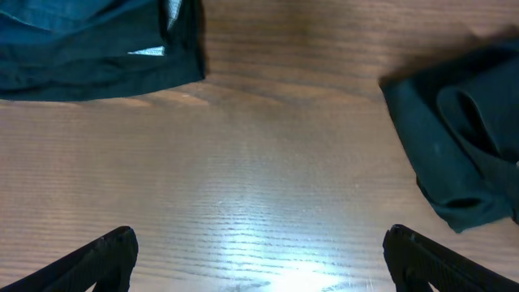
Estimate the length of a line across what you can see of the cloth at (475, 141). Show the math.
Physical span ≈ 15.4 cm
Edge pixels: (449, 62), (501, 217)
Span in pixels = √((501 − 449)² + (217 − 62)²) = 163 px
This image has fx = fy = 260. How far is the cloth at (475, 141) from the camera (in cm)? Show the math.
Distance from the camera = focal length × physical span ÷ span in pixels = 260 × 15.4 ÷ 163 = 24.6 cm
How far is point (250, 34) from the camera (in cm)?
26.2
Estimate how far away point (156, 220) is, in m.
0.271
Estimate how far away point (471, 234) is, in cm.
26.1
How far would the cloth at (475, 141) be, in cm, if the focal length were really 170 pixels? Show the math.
Distance from the camera = focal length × physical span ÷ span in pixels = 170 × 15.4 ÷ 163 = 16.1 cm
